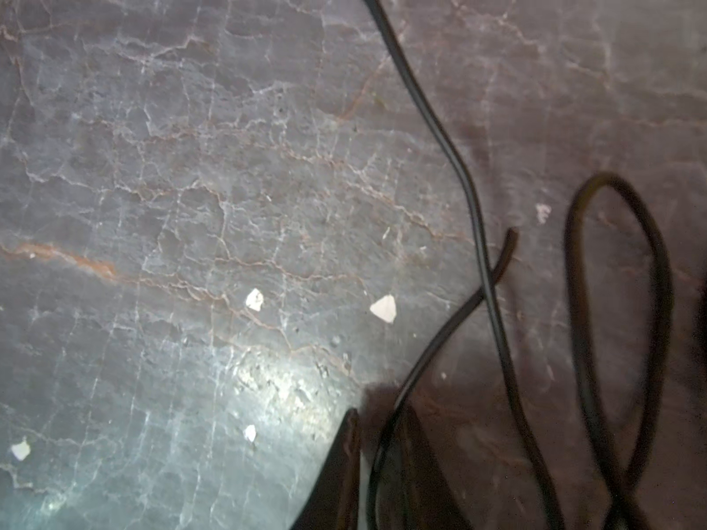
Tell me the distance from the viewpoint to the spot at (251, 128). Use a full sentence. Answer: Looking through the camera, the spot at (251, 128) is about 12.0 cm away.
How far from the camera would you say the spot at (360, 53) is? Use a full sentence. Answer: The spot at (360, 53) lies at roughly 11.1 cm from the camera.
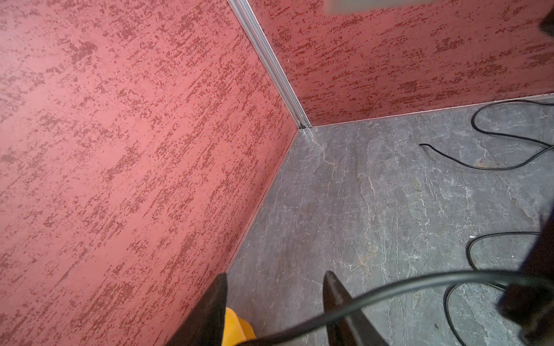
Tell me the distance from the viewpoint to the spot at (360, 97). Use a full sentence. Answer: Looking through the camera, the spot at (360, 97) is about 57.5 cm away.
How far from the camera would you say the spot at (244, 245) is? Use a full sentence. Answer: The spot at (244, 245) lies at roughly 51.3 cm from the camera.
